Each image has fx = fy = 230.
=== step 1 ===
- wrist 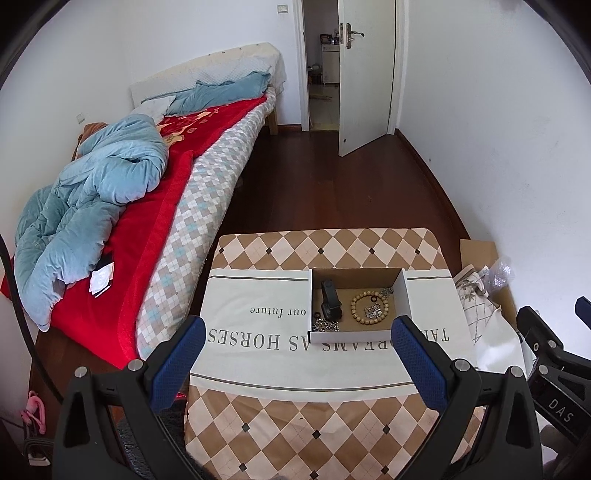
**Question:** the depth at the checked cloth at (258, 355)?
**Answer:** ~0.38 metres

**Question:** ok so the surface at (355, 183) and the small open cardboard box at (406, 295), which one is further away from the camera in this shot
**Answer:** the surface at (355, 183)

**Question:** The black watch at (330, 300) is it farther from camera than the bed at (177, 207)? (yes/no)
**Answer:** no

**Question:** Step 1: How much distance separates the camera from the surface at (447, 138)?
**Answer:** ~1.08 metres

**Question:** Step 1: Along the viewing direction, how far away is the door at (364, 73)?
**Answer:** ~1.24 metres

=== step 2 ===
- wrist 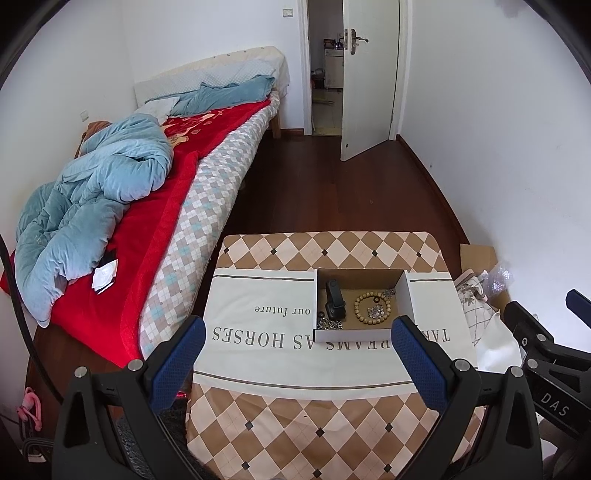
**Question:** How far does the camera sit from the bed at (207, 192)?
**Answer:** ~0.69 metres

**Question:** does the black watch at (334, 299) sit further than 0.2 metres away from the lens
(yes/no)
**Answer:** yes

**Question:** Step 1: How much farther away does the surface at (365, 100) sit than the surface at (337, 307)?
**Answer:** ~1.05 metres

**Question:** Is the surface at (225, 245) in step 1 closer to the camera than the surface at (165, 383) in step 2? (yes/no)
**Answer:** no

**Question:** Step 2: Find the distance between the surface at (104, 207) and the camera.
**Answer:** ~0.51 metres

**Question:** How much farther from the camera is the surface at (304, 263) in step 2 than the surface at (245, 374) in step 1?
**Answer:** 0.16 metres

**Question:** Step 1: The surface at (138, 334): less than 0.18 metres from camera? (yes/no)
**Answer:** no

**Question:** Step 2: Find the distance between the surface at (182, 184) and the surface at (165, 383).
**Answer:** ~0.74 metres

